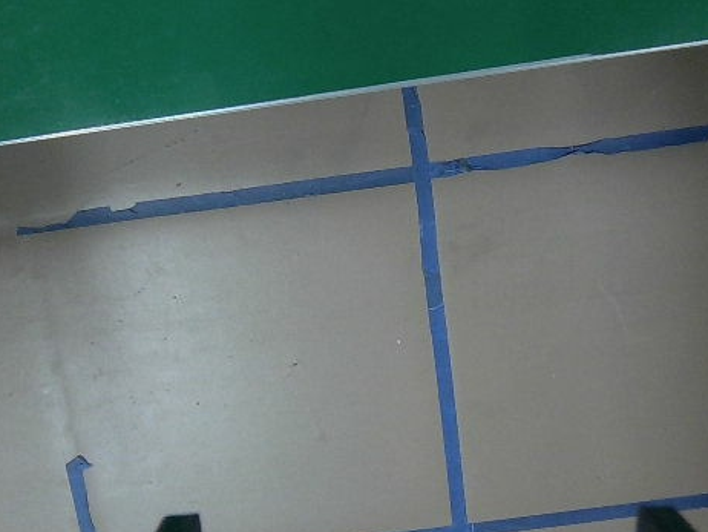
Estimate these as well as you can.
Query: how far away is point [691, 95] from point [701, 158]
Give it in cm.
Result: Approx. 3.8 cm
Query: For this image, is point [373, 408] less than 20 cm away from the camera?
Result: No
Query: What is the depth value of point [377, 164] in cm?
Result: Approx. 43.0 cm
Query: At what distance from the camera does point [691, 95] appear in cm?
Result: Approx. 42.0 cm
